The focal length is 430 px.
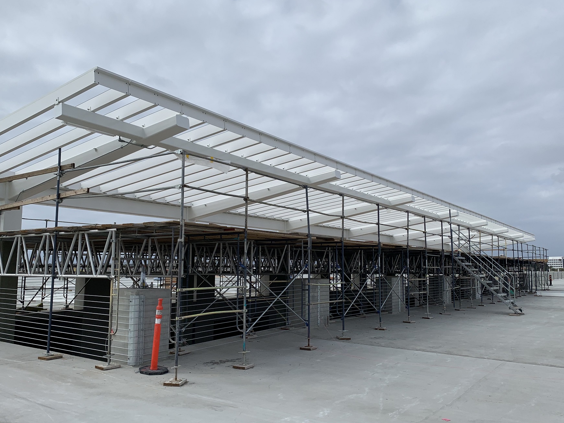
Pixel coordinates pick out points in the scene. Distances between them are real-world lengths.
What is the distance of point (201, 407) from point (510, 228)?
35.8 meters

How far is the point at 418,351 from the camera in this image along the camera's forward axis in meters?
11.9

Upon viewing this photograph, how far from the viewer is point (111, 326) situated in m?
9.71

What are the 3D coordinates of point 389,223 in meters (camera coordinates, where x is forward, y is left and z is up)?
(25.62, -6.29, -0.73)

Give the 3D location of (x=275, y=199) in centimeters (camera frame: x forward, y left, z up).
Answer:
(1925, 27, 51)

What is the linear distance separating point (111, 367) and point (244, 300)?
3141mm

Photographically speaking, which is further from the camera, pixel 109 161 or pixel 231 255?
pixel 231 255

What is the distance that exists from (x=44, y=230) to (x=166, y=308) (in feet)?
12.9

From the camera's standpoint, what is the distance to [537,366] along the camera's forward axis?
401 inches

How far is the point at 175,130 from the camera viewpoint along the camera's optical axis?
9.75 m

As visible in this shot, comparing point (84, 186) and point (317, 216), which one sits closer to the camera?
point (84, 186)

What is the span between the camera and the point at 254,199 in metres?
16.6

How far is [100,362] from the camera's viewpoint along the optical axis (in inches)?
380

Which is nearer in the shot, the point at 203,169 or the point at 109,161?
the point at 109,161

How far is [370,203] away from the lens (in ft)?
63.4

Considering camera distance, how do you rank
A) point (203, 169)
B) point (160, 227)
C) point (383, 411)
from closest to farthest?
point (383, 411) → point (160, 227) → point (203, 169)

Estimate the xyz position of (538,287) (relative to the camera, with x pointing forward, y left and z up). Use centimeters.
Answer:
(4972, -2890, -858)

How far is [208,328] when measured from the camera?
66.0ft

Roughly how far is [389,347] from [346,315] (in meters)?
8.52

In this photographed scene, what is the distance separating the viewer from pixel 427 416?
21.3 feet

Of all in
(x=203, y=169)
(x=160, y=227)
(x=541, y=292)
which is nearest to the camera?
(x=160, y=227)

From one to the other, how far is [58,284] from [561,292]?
4355 centimetres

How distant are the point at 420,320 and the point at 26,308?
17.2 m
